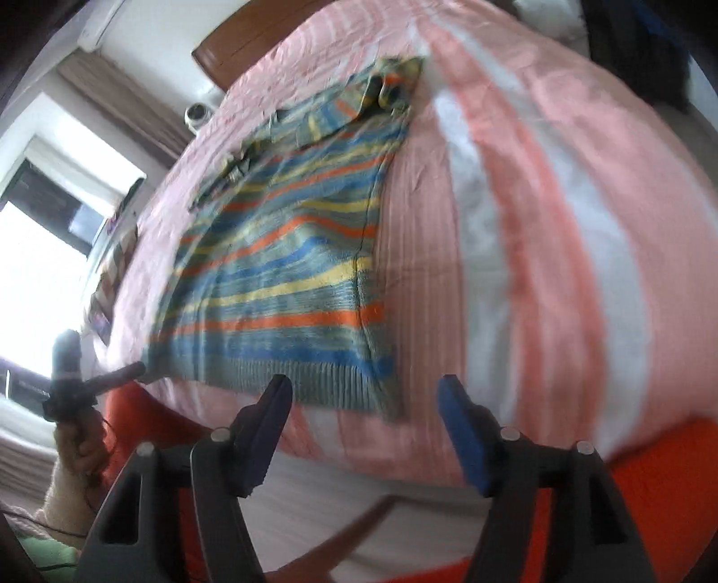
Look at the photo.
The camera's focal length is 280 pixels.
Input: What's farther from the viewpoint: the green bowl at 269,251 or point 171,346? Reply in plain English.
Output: I can't answer that: there isn't a green bowl in the photo.
Input: Where in the image do you see a bed, and how far from the camera (in cm)?
Output: 538,224, 14.0 cm
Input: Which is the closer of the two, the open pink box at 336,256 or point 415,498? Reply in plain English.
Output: There isn't an open pink box in this view.
Input: Is point 441,307 less than 30 cm out from the lens? Return a boolean.
Output: true
